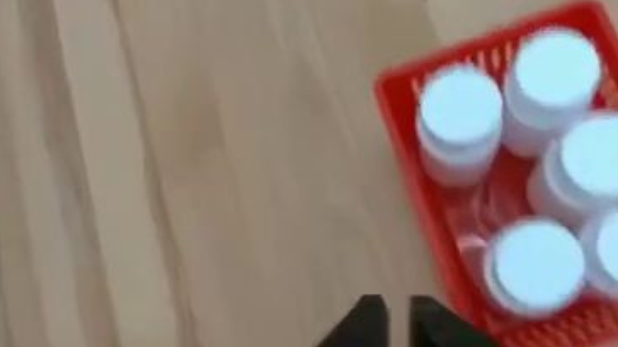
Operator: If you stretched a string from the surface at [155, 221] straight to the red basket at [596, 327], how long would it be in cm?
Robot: 25.1cm
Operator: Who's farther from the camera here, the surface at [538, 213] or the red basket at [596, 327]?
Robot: The surface at [538, 213]
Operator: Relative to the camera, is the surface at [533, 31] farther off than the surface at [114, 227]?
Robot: No
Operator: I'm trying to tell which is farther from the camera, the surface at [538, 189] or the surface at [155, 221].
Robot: The surface at [155, 221]
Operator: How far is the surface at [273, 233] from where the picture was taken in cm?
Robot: 32.4cm
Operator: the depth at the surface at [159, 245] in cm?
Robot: 33.8cm
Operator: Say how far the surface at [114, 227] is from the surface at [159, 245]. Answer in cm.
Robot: 3.3cm
